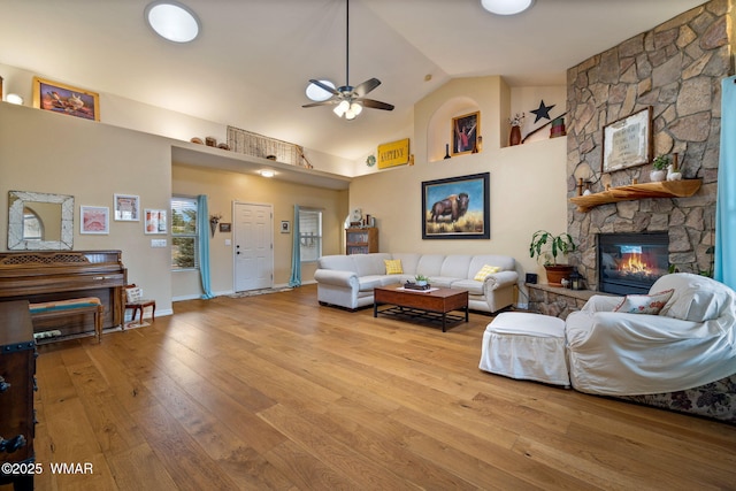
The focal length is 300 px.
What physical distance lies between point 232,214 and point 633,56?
22.9ft

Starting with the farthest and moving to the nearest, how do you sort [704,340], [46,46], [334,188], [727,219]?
[334,188] > [46,46] > [727,219] > [704,340]

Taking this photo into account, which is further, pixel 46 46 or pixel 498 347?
pixel 46 46

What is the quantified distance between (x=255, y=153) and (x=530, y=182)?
5203mm

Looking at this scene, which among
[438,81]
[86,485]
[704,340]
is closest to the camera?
[86,485]

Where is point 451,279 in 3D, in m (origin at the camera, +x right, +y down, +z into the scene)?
(1.42, 0.59, 5.16)

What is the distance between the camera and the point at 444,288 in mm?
4887

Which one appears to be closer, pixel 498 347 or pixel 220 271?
pixel 498 347

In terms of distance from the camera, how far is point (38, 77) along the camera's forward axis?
3986 mm

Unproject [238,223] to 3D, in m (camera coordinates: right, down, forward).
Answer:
(-2.84, -0.48, 6.64)

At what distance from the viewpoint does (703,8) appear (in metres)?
3.08

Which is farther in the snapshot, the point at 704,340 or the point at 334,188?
the point at 334,188

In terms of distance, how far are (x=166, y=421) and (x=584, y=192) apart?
5.19 meters

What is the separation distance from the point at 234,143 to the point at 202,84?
4.17 feet

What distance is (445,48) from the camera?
462 centimetres

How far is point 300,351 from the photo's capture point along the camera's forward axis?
10.2 feet

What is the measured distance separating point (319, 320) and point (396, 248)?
3.02 meters

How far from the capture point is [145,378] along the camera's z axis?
2.51m

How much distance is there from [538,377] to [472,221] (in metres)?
3.65

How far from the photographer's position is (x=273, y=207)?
726 cm

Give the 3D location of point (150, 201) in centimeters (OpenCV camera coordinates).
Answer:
(-325, -65, 452)

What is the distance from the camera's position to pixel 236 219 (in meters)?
6.60

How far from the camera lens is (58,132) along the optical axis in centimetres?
379
